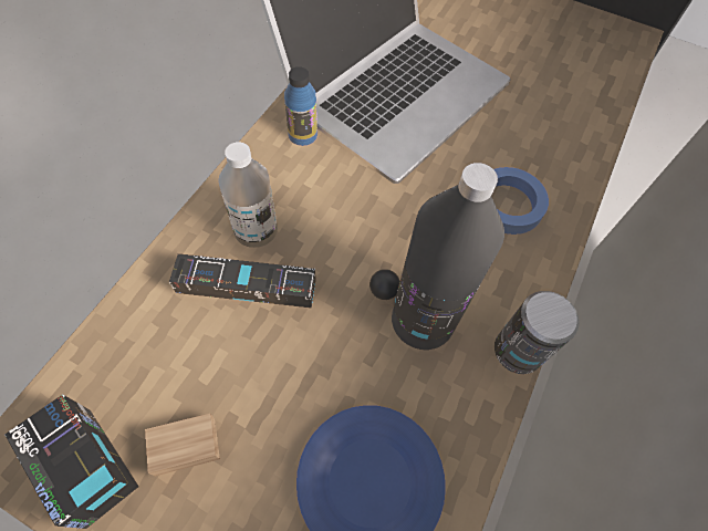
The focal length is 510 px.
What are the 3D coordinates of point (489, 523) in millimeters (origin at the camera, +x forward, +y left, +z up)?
(1264, -333, -634)

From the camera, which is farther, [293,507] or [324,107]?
[324,107]

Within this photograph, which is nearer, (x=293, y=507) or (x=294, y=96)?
(x=293, y=507)

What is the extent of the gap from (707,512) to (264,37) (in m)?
2.10

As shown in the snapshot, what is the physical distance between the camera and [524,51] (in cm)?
99.2

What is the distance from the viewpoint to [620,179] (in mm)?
1809

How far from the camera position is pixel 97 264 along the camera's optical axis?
5.143ft

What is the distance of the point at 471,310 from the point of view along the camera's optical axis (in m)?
0.72

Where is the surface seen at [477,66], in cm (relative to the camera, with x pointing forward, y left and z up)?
(94.8, -22.7, 36.6)

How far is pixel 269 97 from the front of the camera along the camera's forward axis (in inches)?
76.23

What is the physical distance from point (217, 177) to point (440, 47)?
0.49 meters

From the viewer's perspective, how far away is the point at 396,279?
69.8cm

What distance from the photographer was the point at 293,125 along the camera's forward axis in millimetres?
818

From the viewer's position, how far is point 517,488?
48.80 inches

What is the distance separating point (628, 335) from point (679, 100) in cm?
148.4

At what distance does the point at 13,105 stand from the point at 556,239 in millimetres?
1963

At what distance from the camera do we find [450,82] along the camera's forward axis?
0.93 m

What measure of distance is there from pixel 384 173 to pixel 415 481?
456 mm

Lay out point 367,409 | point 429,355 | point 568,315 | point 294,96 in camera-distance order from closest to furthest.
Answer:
point 568,315 < point 367,409 < point 429,355 < point 294,96

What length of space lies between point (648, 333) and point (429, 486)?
55.1 centimetres

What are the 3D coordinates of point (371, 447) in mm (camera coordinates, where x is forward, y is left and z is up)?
(623, -21, -220)

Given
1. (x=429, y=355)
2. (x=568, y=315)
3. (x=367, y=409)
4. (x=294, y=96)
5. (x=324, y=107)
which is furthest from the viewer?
(x=324, y=107)
